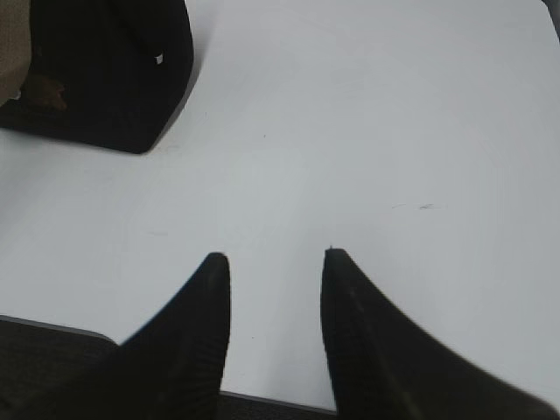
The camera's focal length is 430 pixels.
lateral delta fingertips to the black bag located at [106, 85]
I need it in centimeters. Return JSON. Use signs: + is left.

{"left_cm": 14.9}

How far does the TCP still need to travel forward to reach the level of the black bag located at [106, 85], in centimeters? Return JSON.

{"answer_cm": 30.1}

